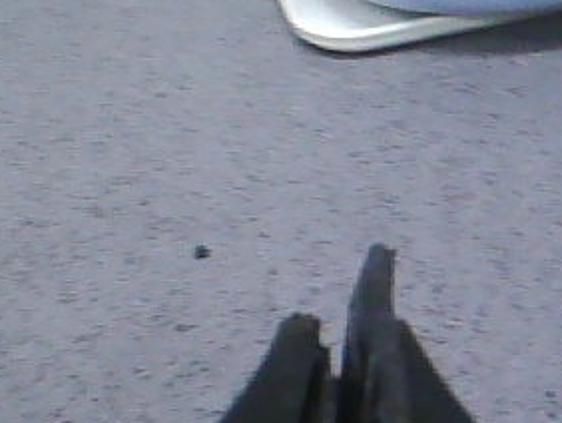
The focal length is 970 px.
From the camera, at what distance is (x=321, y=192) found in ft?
1.32

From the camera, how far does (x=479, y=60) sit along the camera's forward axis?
1.548ft

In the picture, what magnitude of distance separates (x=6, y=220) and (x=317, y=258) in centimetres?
13.5

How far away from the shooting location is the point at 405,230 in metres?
0.38

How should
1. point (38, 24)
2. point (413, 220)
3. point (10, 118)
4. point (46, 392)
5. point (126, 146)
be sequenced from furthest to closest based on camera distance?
point (38, 24) > point (10, 118) > point (126, 146) > point (413, 220) > point (46, 392)

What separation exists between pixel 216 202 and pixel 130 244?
3.9 cm

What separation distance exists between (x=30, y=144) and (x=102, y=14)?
0.421ft

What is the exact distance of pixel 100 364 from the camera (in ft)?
1.13

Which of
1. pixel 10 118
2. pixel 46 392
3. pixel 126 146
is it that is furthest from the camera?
pixel 10 118

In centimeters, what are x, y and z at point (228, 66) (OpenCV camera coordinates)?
(-2.7, -7.3, 49.6)

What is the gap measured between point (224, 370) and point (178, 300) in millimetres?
41

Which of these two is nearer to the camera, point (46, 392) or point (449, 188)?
point (46, 392)

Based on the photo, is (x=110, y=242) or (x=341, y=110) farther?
(x=341, y=110)

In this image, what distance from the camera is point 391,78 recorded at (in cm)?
46.9

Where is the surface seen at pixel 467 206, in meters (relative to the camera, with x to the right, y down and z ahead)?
(0.074, -0.002, 0.384)

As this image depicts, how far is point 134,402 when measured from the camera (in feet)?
1.08

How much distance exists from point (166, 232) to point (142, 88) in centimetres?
11.7

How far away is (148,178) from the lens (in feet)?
1.40

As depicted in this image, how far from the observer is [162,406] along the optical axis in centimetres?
32.5

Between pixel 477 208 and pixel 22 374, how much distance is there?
17.8 centimetres

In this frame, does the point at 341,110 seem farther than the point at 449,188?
Yes

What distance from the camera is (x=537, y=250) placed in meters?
0.36

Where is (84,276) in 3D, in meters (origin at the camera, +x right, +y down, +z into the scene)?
(-0.074, 0.024, 0.381)
